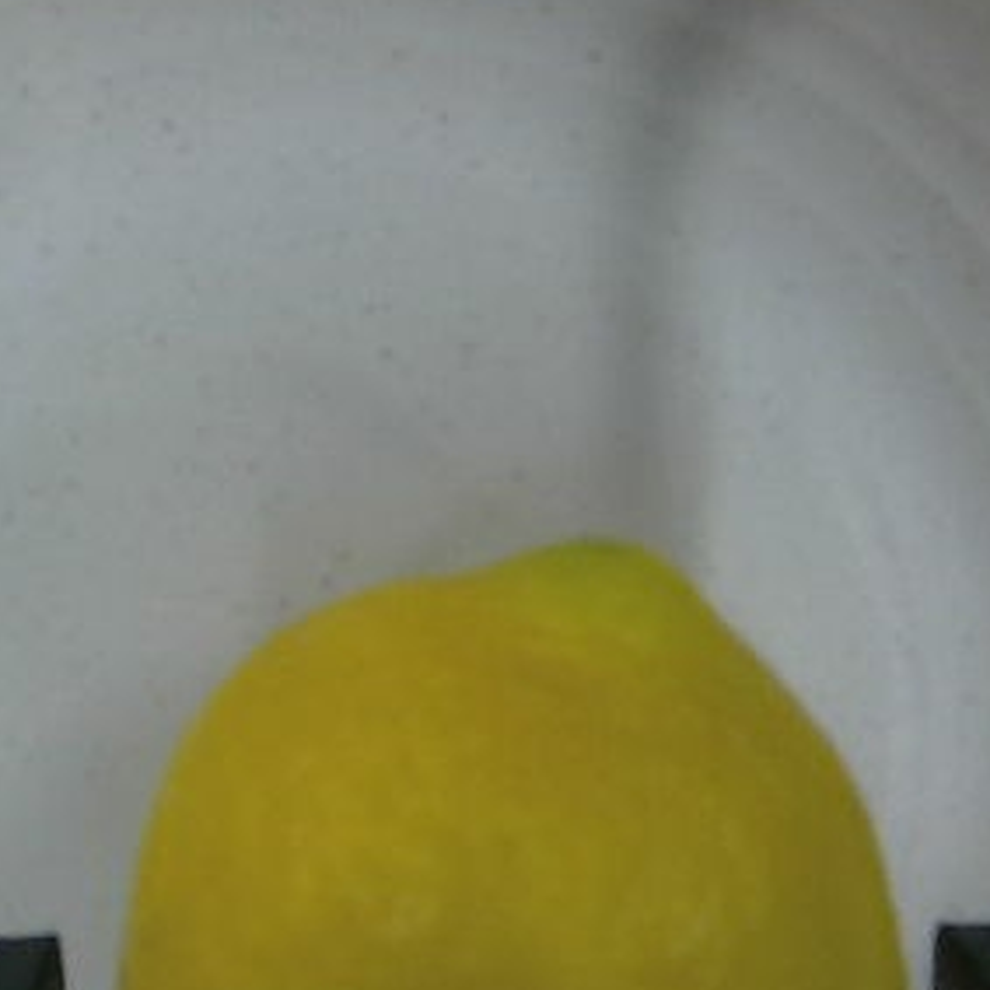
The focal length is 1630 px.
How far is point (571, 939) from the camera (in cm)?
11.8
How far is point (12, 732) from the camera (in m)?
0.160
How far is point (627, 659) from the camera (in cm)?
13.1
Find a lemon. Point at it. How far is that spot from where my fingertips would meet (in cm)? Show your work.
Where the fingertips would meet: at (490, 984), depth ≈ 16.0 cm
Lemon: at (515, 949), depth ≈ 11.8 cm
Ahead = object depth − fingertip depth = 11.8 − 16.0 = -4.2 cm
Right of the fingertips ≈ -0.1 cm
Down from the fingertips ≈ -1.8 cm
Distance = √(ahead² + right² + down²) = √((-4.2)² + (-0.1)² + (-1.8)²) = 4.6 cm
